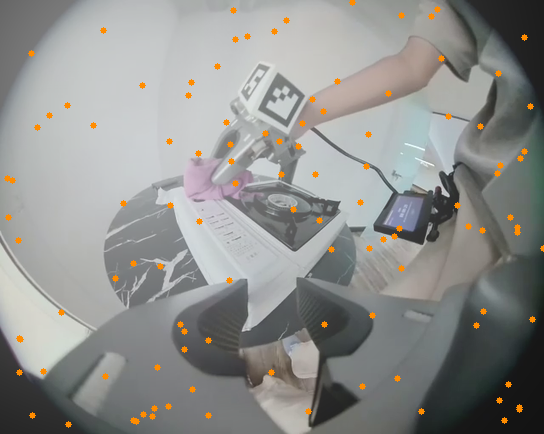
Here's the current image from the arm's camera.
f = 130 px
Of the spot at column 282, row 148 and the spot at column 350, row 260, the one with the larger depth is the spot at column 350, row 260.
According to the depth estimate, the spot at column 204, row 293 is 7.7 centimetres from the camera.
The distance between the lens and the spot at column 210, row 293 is 7.9 centimetres.
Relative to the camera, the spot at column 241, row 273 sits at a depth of 11.9 centimetres.
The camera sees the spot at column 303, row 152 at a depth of 23.5 centimetres.
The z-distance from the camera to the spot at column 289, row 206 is 27.1 centimetres.
